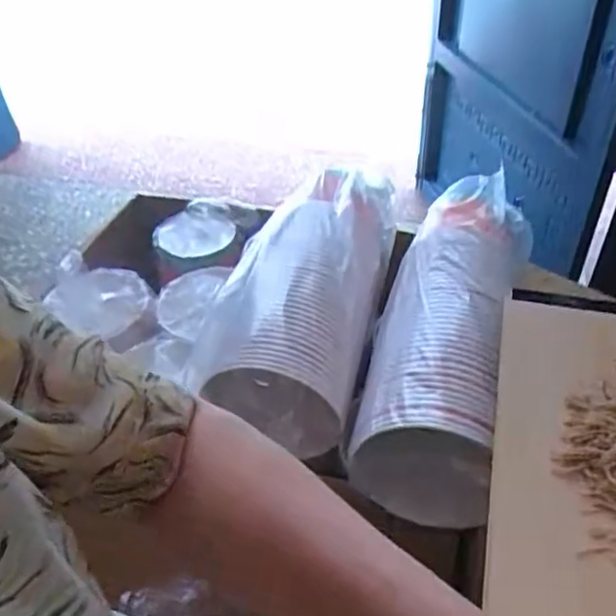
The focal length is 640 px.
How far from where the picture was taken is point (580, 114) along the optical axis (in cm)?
141.7

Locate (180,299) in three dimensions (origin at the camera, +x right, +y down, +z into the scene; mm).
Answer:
(-201, -13, 1007)

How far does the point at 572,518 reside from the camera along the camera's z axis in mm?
488

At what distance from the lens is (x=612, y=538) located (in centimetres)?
47.5

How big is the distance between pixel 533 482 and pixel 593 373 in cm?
13.7

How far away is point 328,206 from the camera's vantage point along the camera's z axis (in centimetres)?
86.1

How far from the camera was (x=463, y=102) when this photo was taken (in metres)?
1.67

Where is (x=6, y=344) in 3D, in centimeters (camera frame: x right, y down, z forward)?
(-12.0, 1.5, 25.5)

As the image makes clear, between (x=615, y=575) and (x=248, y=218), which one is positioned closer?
(x=615, y=575)

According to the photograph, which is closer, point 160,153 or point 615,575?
point 615,575

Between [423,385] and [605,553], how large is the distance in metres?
0.23

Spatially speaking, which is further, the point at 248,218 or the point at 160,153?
the point at 160,153

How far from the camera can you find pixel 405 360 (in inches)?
26.80

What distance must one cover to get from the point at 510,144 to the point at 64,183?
1359mm

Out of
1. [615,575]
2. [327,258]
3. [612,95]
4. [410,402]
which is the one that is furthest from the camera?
[612,95]

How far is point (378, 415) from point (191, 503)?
0.33 m

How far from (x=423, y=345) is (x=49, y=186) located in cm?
171.6

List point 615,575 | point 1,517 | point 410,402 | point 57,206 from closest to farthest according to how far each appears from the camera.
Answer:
point 1,517 → point 615,575 → point 410,402 → point 57,206

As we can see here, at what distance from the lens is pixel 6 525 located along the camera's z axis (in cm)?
23.1

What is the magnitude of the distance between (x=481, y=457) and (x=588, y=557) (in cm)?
19.0

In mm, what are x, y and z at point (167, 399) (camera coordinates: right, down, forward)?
(-74, 48, 337)

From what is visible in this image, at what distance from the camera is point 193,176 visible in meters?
2.10

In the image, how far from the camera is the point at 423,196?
210.3 cm
